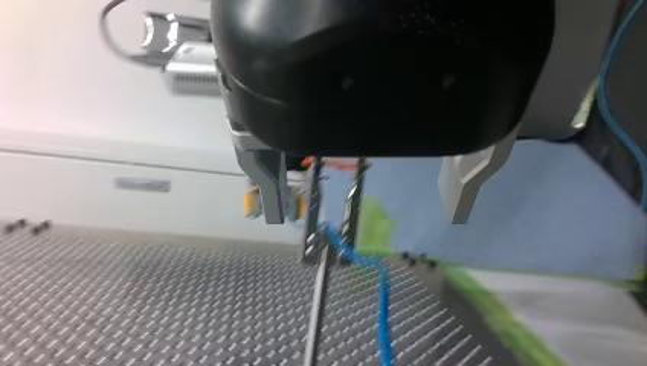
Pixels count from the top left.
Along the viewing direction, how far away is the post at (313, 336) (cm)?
The range from the camera to the post at (313, 336) is 27.8 cm.
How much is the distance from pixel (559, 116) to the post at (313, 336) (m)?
The straight-line distance between pixel (559, 116) and the post at (313, 336) is 1.091 m.
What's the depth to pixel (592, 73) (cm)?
Along the camera's viewing axis, pixel (592, 73) is 111.8 cm out.
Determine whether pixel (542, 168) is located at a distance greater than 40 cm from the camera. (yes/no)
Yes
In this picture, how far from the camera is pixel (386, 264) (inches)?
Pixel (386, 264) has a depth from the camera of 25.1 in.
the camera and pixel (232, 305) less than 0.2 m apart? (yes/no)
No
